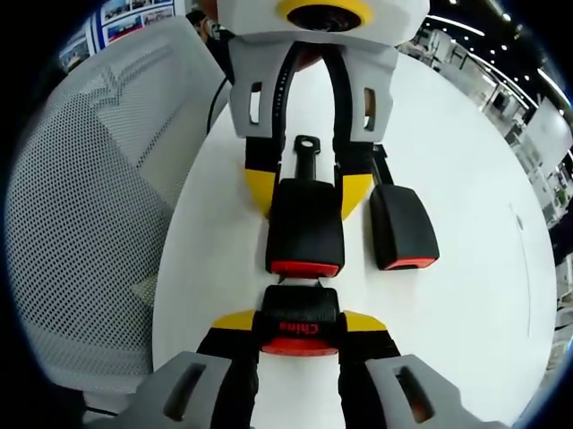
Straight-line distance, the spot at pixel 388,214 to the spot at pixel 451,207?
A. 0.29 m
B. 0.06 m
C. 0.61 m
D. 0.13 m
D
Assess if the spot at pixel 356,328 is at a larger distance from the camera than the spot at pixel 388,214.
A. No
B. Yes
A
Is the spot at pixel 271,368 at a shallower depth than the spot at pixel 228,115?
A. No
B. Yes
B
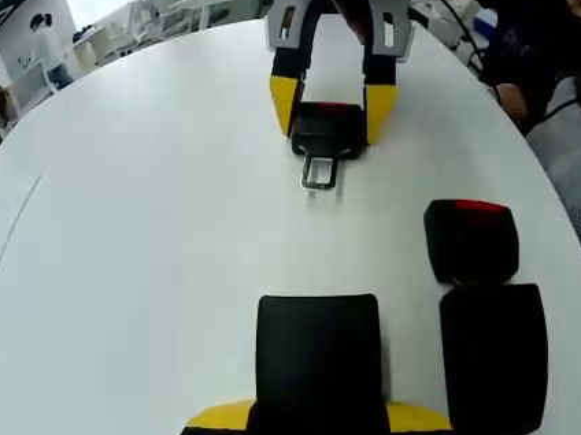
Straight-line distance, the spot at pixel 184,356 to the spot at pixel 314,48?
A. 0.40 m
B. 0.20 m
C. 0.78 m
A
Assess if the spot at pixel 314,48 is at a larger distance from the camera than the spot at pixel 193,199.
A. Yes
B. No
A
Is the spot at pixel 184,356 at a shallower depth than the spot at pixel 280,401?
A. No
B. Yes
A
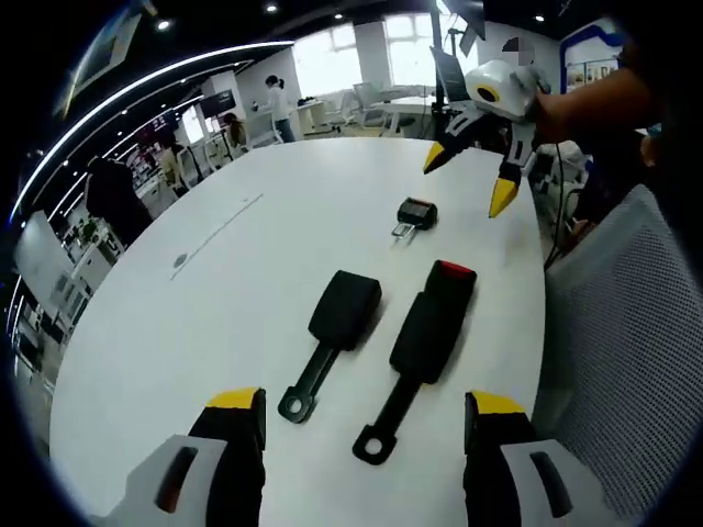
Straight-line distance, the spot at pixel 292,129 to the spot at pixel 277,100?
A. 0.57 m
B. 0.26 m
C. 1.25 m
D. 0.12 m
A
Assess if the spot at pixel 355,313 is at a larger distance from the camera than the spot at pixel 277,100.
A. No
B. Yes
A
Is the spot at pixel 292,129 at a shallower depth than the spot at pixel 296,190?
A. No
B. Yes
A
